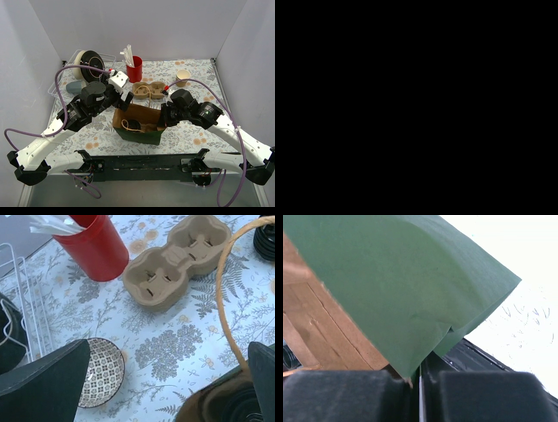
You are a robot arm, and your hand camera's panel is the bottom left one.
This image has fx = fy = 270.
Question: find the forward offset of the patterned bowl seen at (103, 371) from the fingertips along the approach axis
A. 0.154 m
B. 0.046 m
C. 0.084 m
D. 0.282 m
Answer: A

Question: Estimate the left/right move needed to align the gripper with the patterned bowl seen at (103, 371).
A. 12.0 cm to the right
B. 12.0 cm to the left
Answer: B

